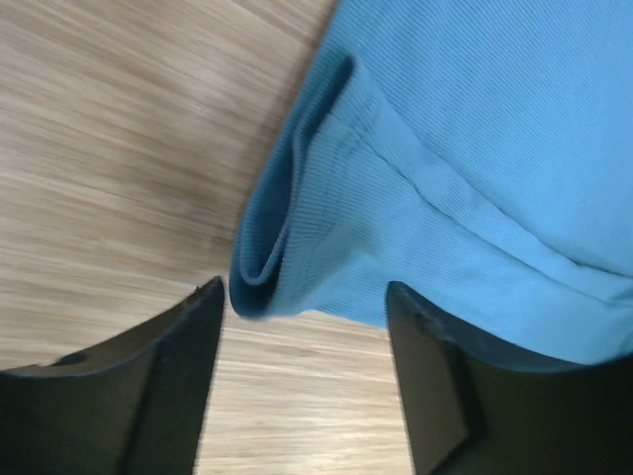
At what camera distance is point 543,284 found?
0.852 feet

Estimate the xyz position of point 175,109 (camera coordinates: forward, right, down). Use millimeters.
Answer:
(130, -48, -44)

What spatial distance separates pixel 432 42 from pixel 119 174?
13.2cm

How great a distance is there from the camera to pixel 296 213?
15.0 cm

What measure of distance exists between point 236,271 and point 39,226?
0.222ft

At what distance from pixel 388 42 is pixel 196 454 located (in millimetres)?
158

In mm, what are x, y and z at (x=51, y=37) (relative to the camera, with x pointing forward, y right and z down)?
(110, -76, -58)

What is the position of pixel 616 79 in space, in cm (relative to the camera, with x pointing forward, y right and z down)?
(21.2, 16.5, -8.8)

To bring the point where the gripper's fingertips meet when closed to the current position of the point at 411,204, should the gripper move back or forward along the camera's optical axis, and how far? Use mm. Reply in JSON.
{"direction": "forward", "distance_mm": 33}

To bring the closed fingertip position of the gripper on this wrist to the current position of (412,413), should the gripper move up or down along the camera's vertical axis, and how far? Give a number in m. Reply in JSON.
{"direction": "down", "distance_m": 0.033}

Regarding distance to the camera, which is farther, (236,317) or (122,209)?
(236,317)

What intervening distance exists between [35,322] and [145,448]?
0.305ft

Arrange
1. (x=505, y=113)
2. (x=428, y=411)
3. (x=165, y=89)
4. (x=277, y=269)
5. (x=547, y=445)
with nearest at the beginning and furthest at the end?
(x=547, y=445) < (x=428, y=411) < (x=165, y=89) < (x=277, y=269) < (x=505, y=113)

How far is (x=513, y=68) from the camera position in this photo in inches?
7.12

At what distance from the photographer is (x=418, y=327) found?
106mm

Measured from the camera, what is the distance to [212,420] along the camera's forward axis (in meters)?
0.190

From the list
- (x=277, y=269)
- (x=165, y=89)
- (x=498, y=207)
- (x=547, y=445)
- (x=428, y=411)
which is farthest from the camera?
(x=498, y=207)

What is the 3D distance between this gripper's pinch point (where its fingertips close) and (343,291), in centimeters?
4.2

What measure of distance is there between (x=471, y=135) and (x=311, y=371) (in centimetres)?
14.3

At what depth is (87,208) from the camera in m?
0.131

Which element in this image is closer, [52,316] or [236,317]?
[52,316]

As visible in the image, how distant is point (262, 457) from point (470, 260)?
0.162 m

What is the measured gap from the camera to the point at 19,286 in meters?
0.132

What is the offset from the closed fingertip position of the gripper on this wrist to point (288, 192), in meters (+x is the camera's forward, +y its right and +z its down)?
(0.003, -0.008, -0.037)

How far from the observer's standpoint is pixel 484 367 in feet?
0.222

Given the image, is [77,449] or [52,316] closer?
[77,449]

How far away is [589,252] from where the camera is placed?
0.881 ft
